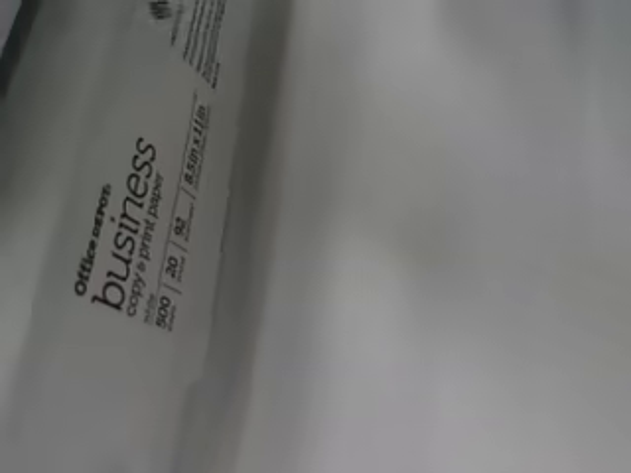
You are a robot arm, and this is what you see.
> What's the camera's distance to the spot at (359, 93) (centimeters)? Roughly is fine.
~18 cm
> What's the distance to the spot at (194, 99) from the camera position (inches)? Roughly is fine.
~6 in
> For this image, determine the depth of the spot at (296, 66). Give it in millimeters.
~196 mm
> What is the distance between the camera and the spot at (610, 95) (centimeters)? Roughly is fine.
~15 cm
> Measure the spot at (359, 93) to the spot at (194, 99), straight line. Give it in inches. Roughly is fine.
~2 in
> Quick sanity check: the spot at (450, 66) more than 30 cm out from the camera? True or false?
false
